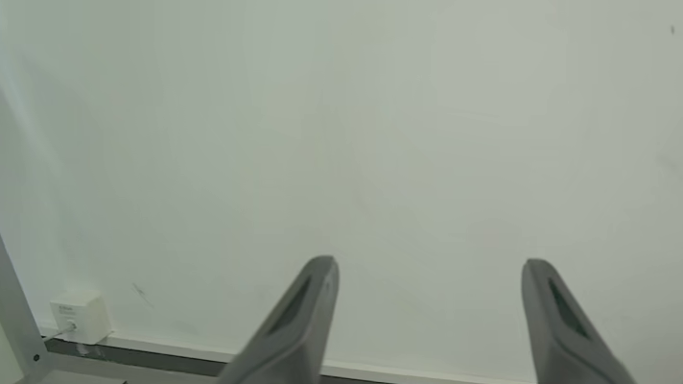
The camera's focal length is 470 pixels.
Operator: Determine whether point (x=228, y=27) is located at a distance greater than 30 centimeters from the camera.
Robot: Yes
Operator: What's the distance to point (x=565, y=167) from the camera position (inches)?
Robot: It's about 22.7 inches away.
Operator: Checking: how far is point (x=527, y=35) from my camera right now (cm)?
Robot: About 55.5 centimeters.
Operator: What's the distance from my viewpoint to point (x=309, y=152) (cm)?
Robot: Depth: 72.5 centimeters.
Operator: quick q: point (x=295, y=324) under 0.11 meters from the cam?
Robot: Yes
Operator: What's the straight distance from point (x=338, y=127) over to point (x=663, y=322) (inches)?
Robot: Looks like 21.3 inches.
